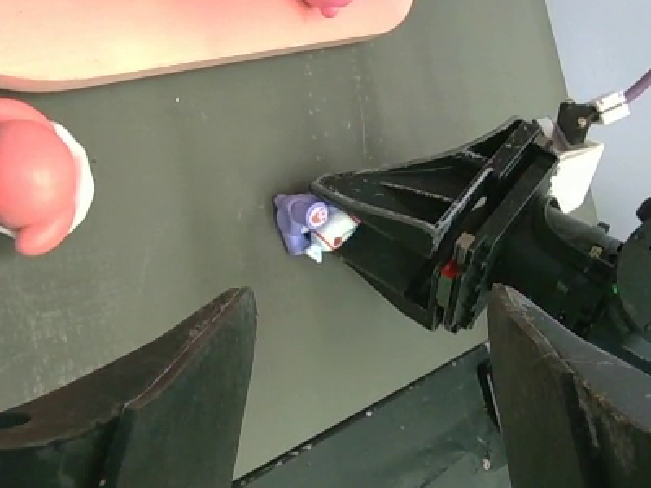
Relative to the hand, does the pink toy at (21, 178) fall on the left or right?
Left, judging by the image.
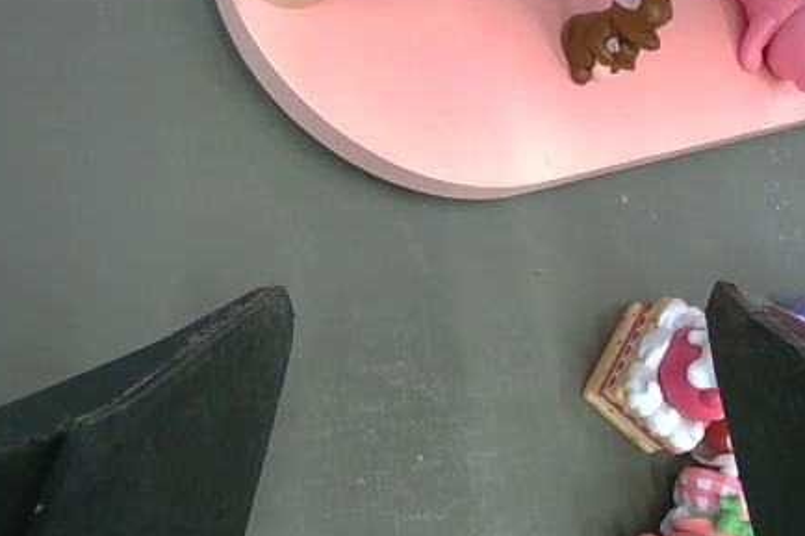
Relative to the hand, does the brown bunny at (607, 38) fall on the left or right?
Right, judging by the image.
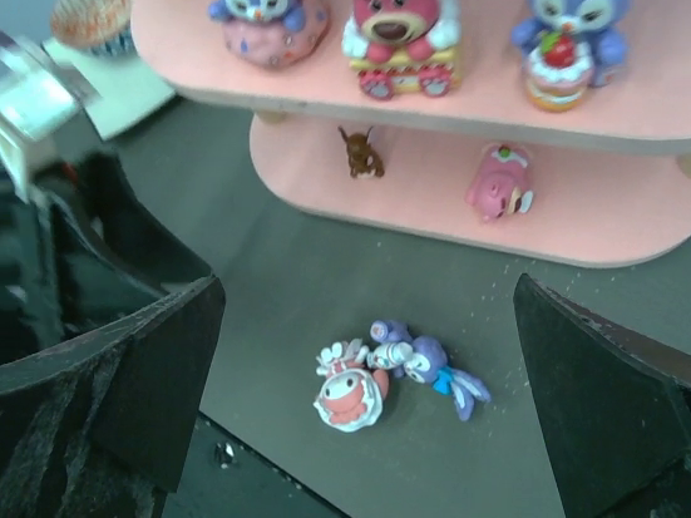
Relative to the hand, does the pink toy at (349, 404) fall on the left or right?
Left, judging by the image.
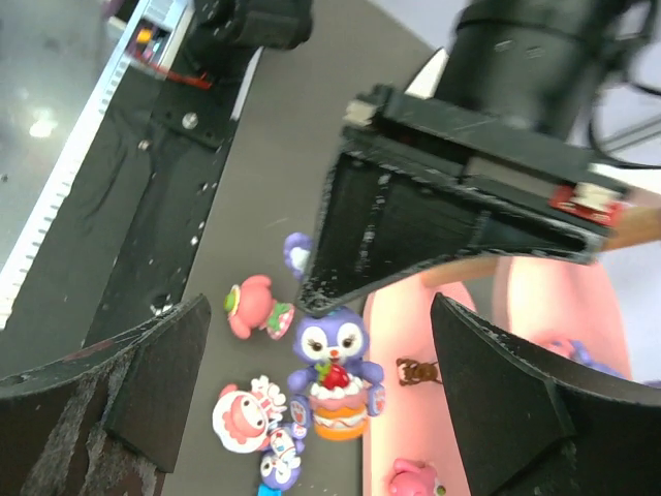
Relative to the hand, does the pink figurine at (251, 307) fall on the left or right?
Left, judging by the image.
